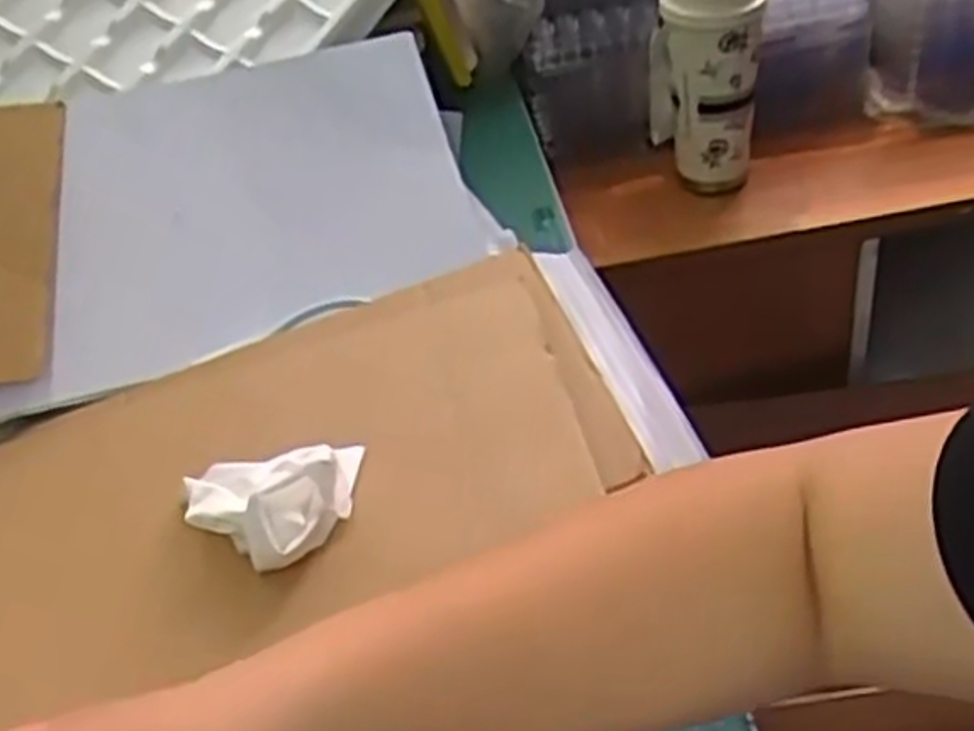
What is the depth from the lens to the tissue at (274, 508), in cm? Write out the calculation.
Edges: (183, 516), (356, 483)
Real size across the line of sight ≈ 8.9 cm
Size in pixels = √((356 - 183)² + (516 - 483)²) = 176 px
Focal length ≈ 1130 px
Distance = focal length × real size / size in pixels = 1130 × 8.9 / 176 = 57.1 cm
